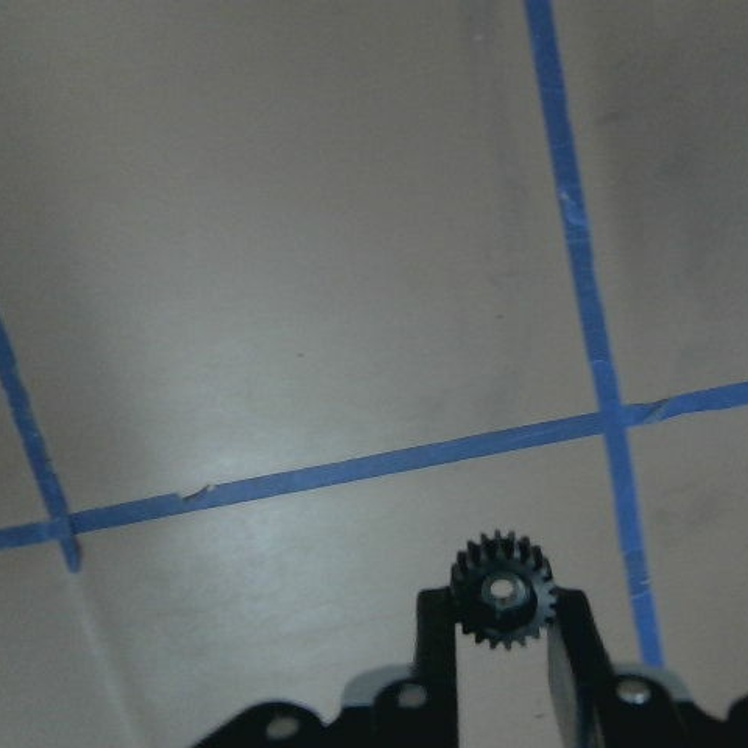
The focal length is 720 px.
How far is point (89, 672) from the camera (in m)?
0.34
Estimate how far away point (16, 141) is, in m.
0.28
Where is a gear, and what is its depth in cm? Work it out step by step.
Pixel: (501, 577)
Edges: (489, 537), (517, 641)
Span in the image = sqrt((517 - 489)^2 + (641 - 537)^2) = 108 px
True span ≈ 2.3 cm
Depth = focal length * true span / span in the image = 720 * 2.3 / 108 = 15.3 cm
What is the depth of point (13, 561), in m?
0.33
